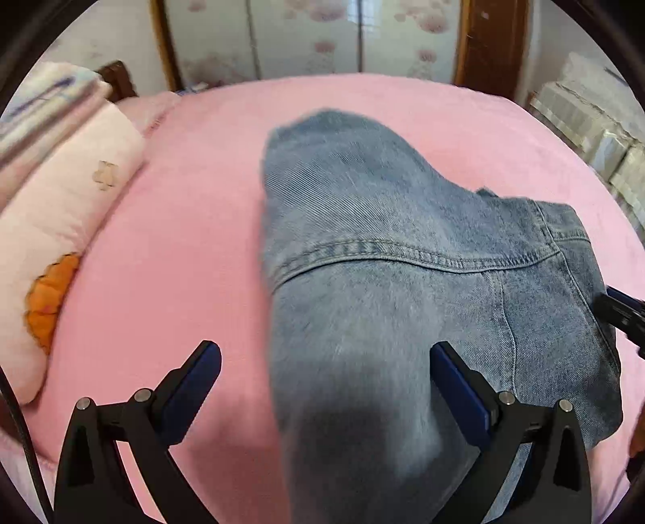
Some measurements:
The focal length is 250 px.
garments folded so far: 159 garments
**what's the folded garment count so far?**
159 garments

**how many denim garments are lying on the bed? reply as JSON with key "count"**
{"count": 1}

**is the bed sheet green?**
no, it's pink

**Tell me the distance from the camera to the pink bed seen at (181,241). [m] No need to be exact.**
about 0.35 metres

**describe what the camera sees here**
A folded blue-grey denim garment lies on a pink bed, with black gripper jaws in the foreground, bedding at the left and frosted patterned panels behind.

